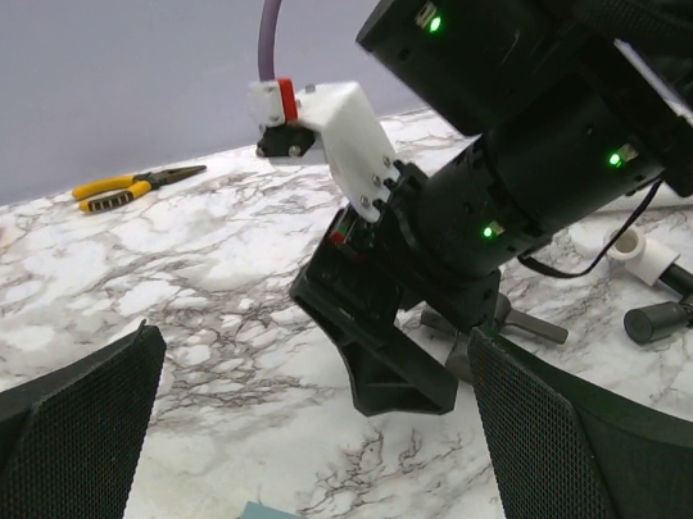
Looking at this photo, what's the depth of the spot at (223, 306)? [cm] A rough figure will do.
46
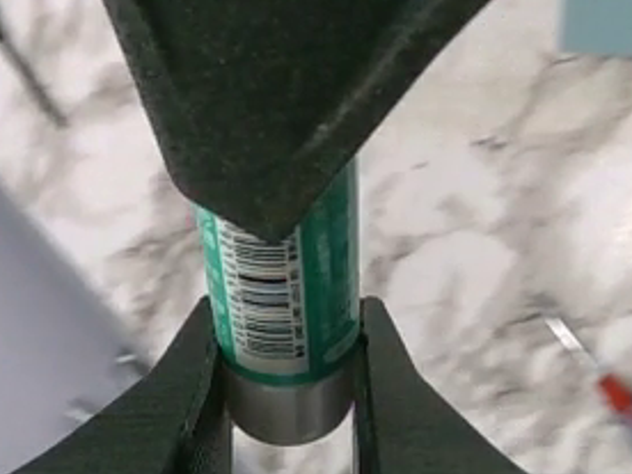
Looking at this photo, what's the depth of the spot at (431, 324)? [cm] A rough figure will do.
46
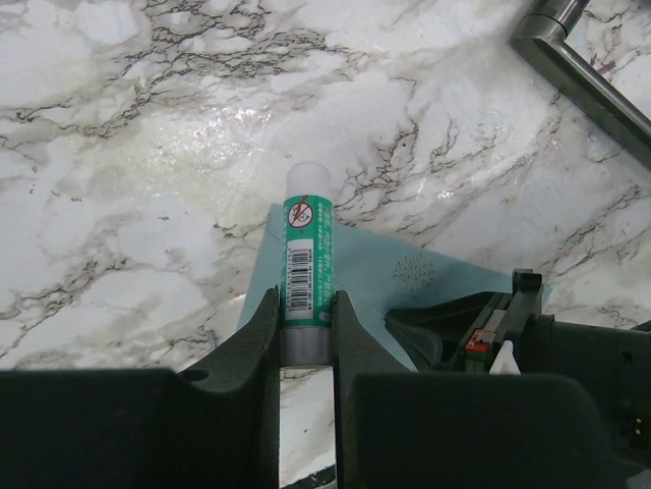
Looking at this photo, what's the depth of the spot at (478, 195)? [cm] A rough figure will do.
28
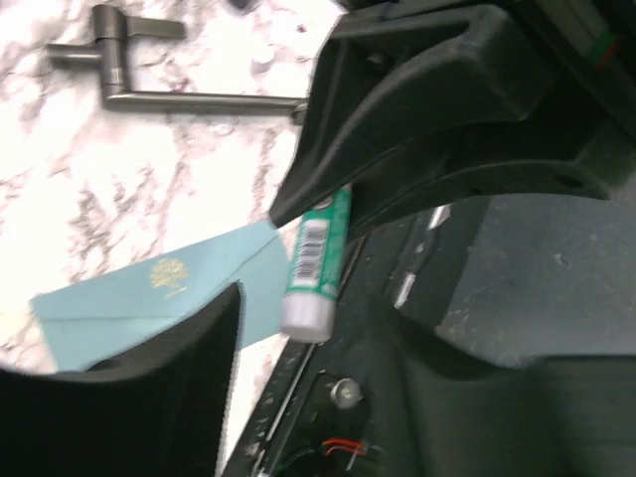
Looking at this photo, what's the depth of the spot at (219, 358)? [cm] A rough figure will do.
10
